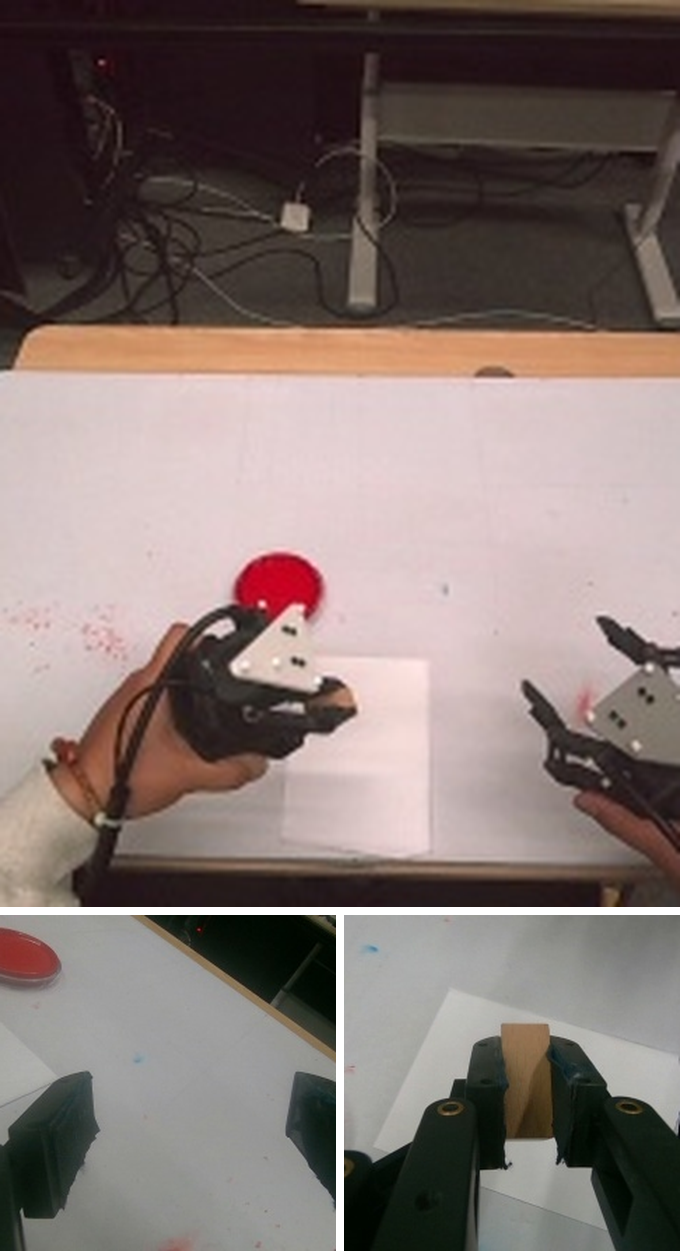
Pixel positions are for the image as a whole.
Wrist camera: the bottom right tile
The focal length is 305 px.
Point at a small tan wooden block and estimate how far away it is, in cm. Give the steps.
Pixel: (526, 1079)
Edges: (524, 1025), (529, 1138)
Size in the image = √((529 - 524)² + (1138 - 1025)²) = 113 px
True size ≈ 3.6 cm
Distance from the camera = focal length × true size / size in the image = 305 × 3.6 / 113 = 9.7 cm
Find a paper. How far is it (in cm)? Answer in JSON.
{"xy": [631, 1065], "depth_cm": 18.4}
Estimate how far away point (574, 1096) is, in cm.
8.0
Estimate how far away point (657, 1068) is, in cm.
18.3
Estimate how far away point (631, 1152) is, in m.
0.06
